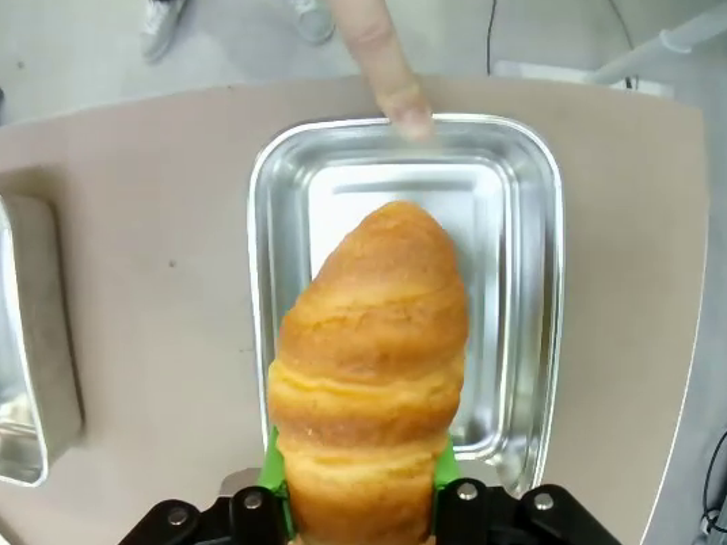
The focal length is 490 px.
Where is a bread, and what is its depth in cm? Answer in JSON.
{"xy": [365, 381], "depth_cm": 10.7}
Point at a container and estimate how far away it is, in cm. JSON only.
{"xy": [488, 182], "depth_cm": 23.0}
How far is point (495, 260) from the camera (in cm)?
23.9
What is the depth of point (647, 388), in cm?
24.1
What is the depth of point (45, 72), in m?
1.16
